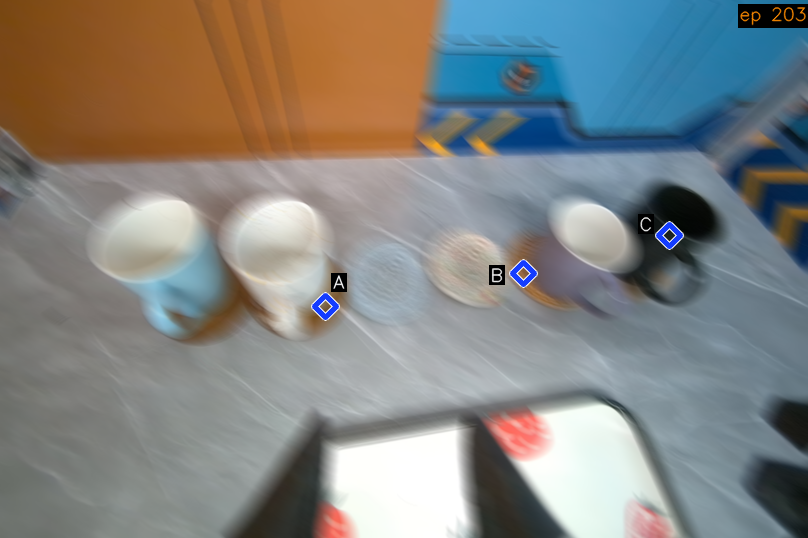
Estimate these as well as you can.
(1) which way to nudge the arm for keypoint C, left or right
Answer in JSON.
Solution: {"answer": "right"}
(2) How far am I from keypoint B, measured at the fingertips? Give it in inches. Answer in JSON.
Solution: {"answer_in": 14.2}
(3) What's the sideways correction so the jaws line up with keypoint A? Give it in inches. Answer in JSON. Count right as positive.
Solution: {"right_in": -3.2}
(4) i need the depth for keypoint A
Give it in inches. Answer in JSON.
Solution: {"answer_in": 14.2}
